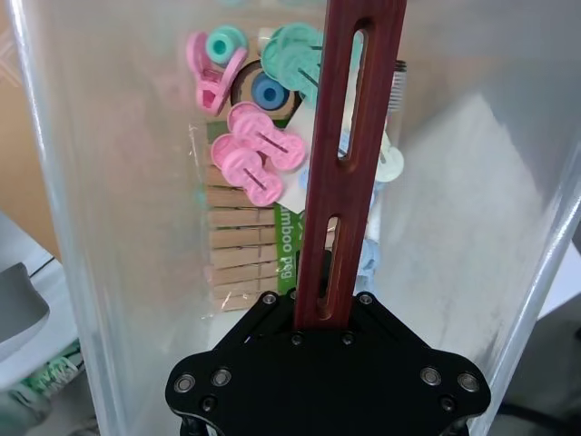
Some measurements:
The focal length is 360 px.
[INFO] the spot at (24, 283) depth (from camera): 49 centimeters.
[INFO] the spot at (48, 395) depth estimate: 101 centimeters.
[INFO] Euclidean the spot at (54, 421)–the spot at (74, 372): 23 centimeters.
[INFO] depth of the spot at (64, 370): 102 centimeters.
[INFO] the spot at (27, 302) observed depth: 48 centimeters.
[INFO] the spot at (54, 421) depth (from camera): 111 centimeters.
